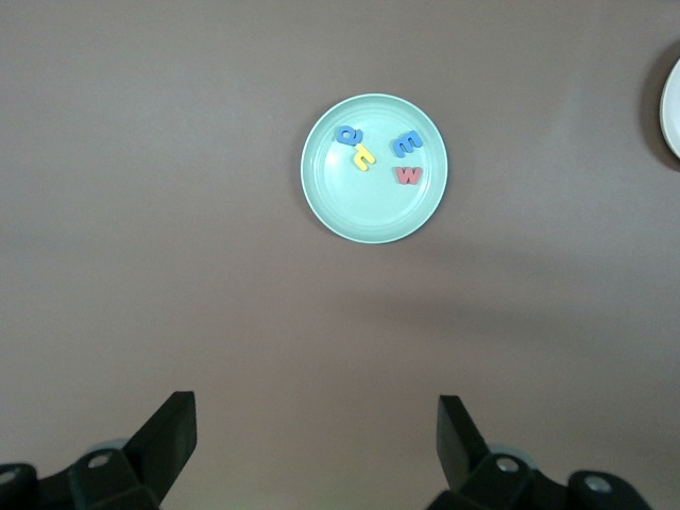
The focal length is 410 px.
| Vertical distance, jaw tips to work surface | 44.7 cm. |
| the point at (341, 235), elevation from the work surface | 2.8 cm. |
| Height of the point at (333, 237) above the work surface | 0.0 cm. |
